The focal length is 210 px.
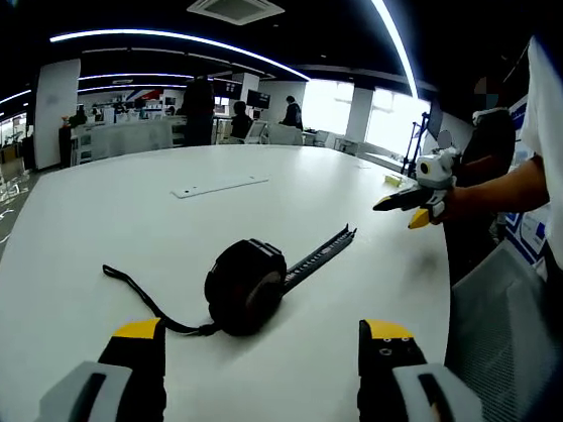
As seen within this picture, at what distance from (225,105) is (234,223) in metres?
3.949

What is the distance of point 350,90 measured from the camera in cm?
537.4

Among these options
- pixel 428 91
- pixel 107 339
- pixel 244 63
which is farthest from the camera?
pixel 244 63

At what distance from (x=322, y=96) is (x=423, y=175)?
6.630 metres

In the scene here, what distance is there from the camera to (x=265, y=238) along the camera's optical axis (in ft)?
1.182

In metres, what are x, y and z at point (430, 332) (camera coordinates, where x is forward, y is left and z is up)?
(0.208, -0.214, -0.164)

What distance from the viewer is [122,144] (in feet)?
2.555

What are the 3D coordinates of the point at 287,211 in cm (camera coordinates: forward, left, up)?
(47.9, -1.2, -0.1)

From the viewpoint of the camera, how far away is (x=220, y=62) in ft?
16.342

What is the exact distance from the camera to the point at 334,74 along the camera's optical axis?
542.3 centimetres

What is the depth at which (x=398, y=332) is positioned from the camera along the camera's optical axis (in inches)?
2.97

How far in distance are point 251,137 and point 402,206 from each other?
3.270m

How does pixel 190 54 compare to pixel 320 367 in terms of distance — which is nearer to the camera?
pixel 320 367

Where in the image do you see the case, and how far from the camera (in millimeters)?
(246, 286), 164 millimeters

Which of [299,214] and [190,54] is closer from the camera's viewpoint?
[299,214]

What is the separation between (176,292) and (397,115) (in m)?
6.162

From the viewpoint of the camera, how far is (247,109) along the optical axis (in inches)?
163.72

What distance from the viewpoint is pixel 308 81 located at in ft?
19.629
